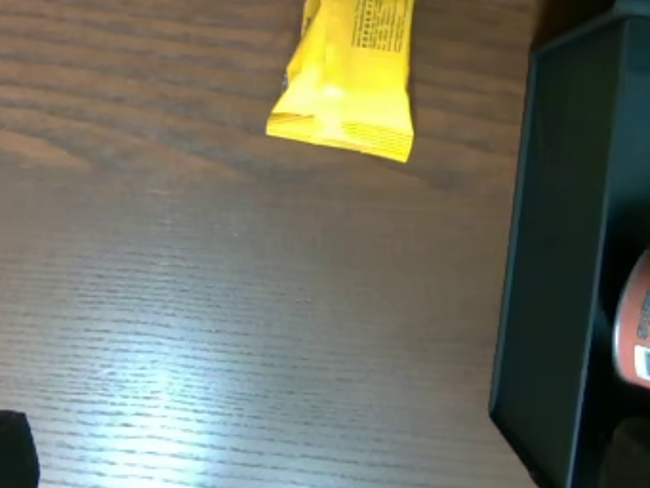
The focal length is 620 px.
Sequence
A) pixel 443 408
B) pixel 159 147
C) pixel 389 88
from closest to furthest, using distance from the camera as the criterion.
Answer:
1. pixel 389 88
2. pixel 159 147
3. pixel 443 408

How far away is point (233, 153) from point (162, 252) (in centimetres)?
5.9

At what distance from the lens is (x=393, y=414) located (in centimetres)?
31.3

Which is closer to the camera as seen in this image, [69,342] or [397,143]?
[397,143]

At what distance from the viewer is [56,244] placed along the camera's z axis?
29.5 cm

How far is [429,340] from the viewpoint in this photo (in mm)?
309

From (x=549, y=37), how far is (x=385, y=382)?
18.4 cm

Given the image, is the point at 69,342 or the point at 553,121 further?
the point at 69,342

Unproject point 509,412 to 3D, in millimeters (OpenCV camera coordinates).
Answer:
(87, 80, 295)

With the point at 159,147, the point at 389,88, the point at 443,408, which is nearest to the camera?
the point at 389,88

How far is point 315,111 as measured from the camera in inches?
10.68

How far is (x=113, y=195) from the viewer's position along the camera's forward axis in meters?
0.293

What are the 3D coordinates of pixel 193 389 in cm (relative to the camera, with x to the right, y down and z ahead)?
(-6.5, 7.2, 30.8)

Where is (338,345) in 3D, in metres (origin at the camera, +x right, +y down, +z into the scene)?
(0.006, 0.050, 0.308)

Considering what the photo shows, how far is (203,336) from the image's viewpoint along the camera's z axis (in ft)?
0.998

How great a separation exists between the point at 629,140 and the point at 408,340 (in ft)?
0.473

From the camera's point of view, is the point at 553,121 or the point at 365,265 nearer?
the point at 553,121

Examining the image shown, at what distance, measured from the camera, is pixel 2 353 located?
0.988 feet

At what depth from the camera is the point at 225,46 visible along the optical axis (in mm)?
286

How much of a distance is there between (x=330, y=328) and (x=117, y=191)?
12.2 centimetres

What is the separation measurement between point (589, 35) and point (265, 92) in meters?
0.141

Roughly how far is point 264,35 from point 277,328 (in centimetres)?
14.0

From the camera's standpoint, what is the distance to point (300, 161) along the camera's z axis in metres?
0.295
